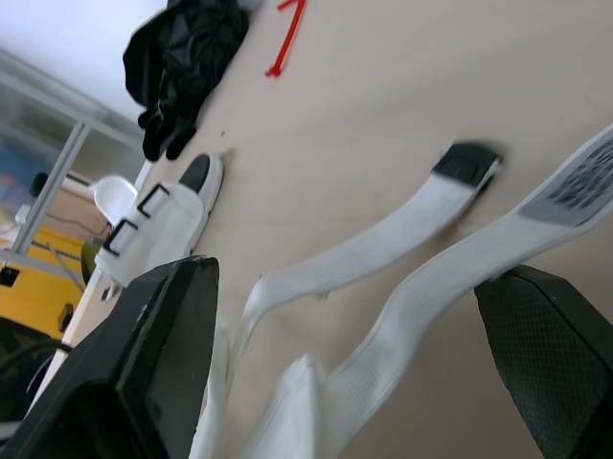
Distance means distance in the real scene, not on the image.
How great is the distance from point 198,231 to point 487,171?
0.929 ft

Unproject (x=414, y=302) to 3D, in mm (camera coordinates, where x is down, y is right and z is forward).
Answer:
(17, 26, 90)

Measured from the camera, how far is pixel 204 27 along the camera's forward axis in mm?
522

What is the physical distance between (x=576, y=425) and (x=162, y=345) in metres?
0.070

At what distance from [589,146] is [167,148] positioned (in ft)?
1.841

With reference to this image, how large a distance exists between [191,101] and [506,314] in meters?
0.572

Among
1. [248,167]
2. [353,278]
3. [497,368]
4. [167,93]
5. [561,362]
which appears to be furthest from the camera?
[167,93]

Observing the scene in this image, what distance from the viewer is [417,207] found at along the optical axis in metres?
0.147

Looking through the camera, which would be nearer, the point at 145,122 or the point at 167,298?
the point at 167,298

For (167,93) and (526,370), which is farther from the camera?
(167,93)

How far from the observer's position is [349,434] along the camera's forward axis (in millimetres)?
84

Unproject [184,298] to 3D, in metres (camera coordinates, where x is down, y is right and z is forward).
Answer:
(0.013, -0.023, 0.072)

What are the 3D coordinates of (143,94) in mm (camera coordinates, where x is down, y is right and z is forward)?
(-222, -262, 600)

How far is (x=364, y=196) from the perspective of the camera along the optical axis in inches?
7.40

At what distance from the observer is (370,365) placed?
8.8 cm

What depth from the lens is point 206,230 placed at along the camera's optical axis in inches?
14.12

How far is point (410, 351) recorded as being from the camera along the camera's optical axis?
8.8 cm

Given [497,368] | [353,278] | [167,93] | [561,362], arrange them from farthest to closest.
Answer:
[167,93]
[353,278]
[497,368]
[561,362]

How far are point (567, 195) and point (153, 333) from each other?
103 millimetres

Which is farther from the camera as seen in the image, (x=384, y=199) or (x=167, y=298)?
(x=384, y=199)

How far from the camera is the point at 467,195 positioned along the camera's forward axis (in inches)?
5.30

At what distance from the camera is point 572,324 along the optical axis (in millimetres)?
63

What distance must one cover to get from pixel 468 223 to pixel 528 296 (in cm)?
6.4
